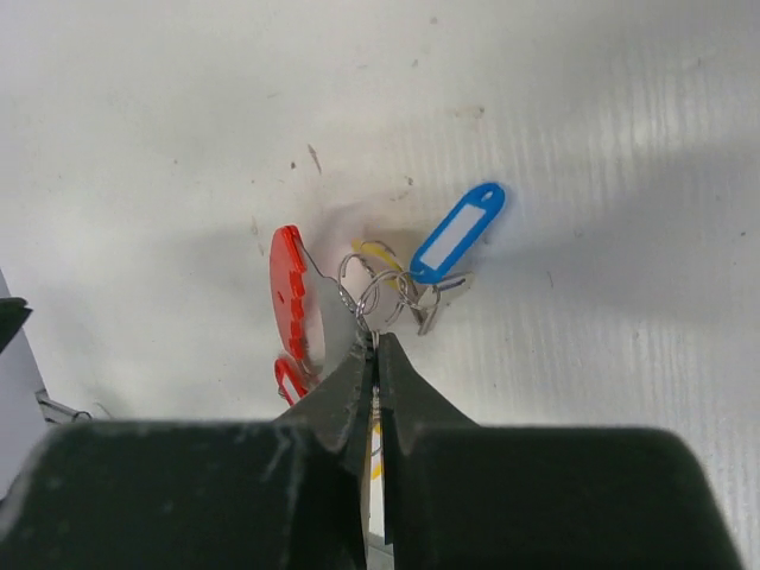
Question: How far should the jaws open to grab the blue-tagged key in inches?
Answer: 0.6 inches

Question: camera to the blue-tagged key distance pls
[1] 3.3 inches [2] 1.6 inches [3] 7.1 inches
Answer: 3

Question: Looking at this picture, how long is the blue-tagged key?
[1] 0.4 inches [2] 1.0 inches [3] 4.5 inches [4] 2.1 inches
Answer: 4

